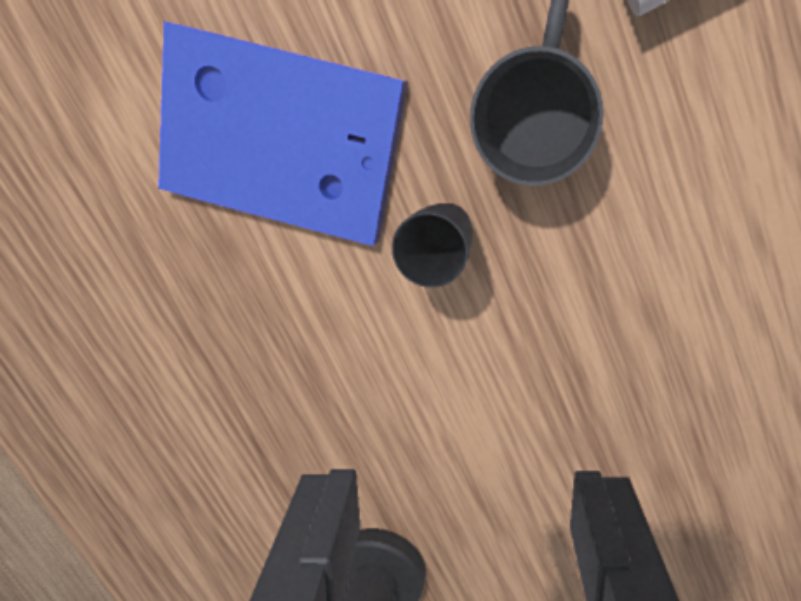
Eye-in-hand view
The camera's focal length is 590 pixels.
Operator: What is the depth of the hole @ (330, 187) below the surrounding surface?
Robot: 1.2 cm
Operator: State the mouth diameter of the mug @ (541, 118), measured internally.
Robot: 7.2 cm
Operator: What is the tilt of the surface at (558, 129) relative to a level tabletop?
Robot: 0°
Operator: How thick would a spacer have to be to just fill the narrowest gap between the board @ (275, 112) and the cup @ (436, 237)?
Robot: 2.9 cm
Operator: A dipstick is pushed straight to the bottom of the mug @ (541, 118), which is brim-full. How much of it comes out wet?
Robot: 6.2 cm
